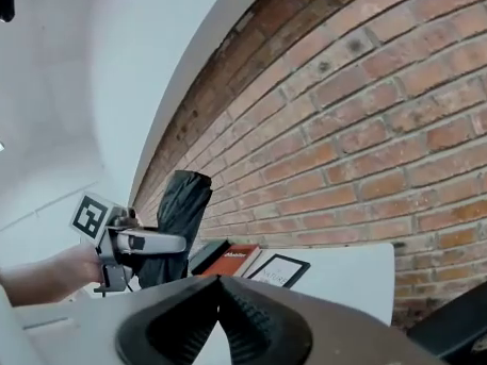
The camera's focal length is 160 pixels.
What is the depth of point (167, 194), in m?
0.25
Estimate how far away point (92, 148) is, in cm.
246.7
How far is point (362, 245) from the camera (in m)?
0.34
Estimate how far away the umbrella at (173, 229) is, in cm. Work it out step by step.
Actual size ≈ 6.3 cm
Endpoints: (158, 225), (195, 237)
Size in pixels = √((195 - 158)² + (237 - 225)²) = 39 px
Distance = focal length × actual size / size in pixels = 160 × 6.3 / 39 = 25.8 cm
